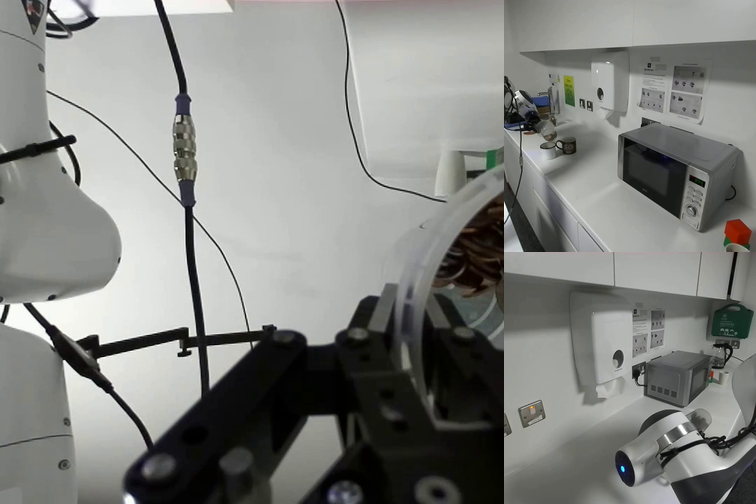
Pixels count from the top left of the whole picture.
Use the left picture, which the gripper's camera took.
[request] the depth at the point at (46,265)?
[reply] Maybe 49.0 centimetres.
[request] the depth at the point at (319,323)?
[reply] Maybe 193.4 centimetres.
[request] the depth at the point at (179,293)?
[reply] Maybe 200.4 centimetres.
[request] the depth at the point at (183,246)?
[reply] Maybe 198.8 centimetres.
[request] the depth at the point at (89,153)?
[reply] Maybe 202.2 centimetres.
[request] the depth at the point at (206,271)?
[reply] Maybe 198.3 centimetres.
